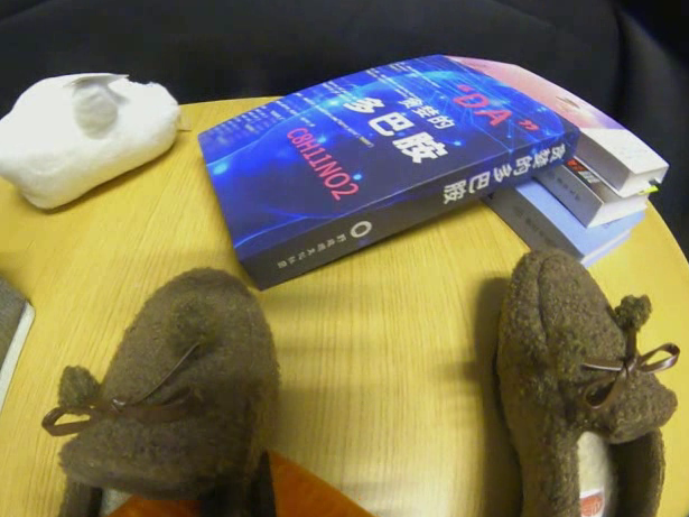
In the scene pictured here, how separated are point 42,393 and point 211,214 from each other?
196mm

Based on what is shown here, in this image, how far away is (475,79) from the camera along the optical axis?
0.932 feet

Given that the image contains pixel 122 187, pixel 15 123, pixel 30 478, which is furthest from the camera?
pixel 122 187

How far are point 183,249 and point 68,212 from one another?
147 millimetres

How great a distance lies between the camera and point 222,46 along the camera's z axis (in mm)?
424

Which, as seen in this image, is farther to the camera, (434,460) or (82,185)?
(82,185)

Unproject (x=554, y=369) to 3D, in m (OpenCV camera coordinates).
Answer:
(0.099, 0.050, 0.140)

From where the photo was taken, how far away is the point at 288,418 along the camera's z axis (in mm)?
172

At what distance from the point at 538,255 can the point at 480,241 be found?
3.23 inches

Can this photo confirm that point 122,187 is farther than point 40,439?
Yes

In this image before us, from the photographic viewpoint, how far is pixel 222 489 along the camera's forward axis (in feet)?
0.290

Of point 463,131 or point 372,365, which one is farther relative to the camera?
point 463,131

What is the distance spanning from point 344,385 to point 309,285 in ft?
0.255

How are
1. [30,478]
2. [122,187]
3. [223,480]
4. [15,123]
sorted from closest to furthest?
[223,480] → [30,478] → [15,123] → [122,187]

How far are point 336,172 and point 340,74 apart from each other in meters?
0.368

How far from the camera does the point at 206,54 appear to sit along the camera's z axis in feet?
1.406

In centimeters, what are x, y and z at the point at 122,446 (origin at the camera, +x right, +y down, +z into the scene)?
(-6.8, 6.9, 8.7)

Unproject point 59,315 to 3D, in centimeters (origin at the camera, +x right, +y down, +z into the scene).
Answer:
(-19.3, 4.0, 19.4)

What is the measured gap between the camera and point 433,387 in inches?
7.48

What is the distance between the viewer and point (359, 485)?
149mm

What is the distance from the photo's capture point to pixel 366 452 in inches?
6.36

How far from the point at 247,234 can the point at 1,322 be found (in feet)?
0.595

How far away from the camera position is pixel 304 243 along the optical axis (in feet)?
0.697
